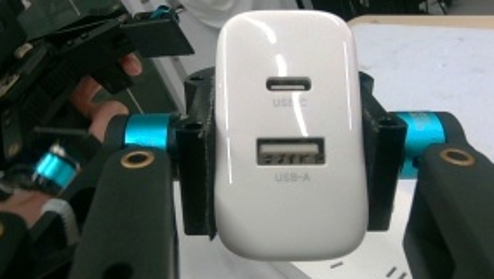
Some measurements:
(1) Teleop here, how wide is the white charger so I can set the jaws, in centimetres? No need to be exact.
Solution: 3 cm
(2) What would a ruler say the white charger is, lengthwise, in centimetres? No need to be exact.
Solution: 6 cm
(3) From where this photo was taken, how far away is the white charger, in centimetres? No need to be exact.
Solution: 9 cm
